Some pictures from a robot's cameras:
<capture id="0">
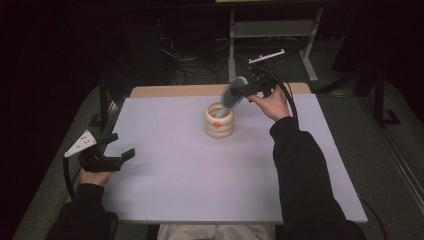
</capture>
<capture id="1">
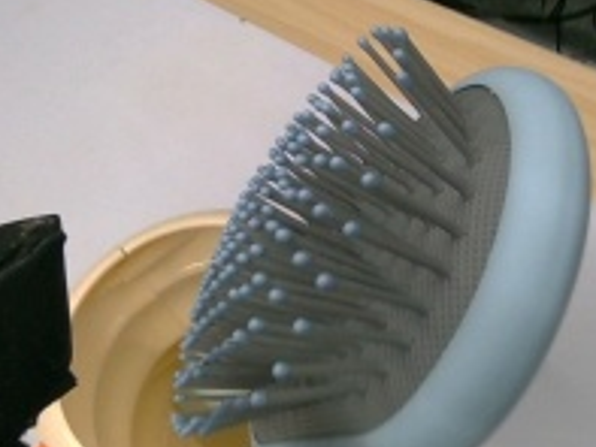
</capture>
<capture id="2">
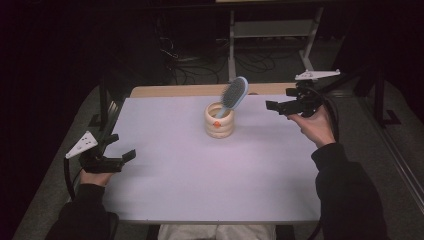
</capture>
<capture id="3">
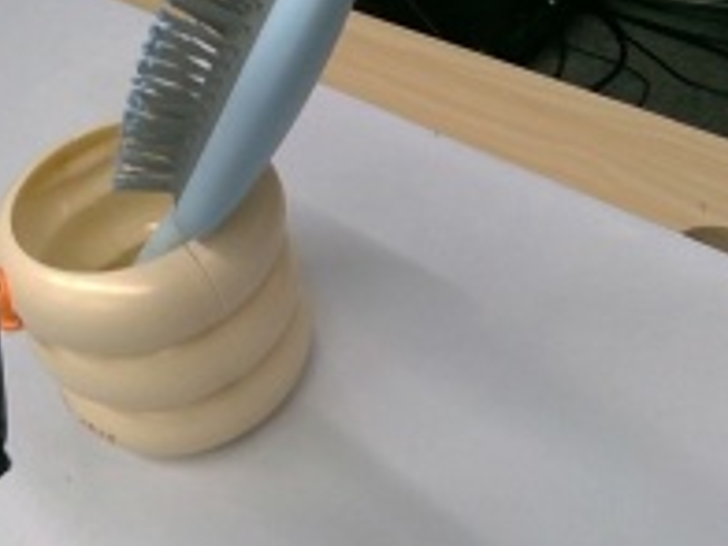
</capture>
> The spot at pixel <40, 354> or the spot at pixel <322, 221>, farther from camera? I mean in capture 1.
The spot at pixel <322, 221>
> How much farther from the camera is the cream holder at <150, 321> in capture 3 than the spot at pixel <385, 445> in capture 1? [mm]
151 mm
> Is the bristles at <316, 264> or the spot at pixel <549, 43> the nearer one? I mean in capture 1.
The bristles at <316, 264>
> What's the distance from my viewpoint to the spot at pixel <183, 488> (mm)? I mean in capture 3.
300 mm
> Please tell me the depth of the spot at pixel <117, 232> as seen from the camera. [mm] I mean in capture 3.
307 mm
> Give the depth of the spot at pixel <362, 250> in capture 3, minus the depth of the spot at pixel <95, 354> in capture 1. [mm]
162 mm
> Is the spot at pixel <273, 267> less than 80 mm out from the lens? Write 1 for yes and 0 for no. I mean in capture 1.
0
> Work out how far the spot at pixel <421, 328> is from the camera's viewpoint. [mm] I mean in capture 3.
339 mm
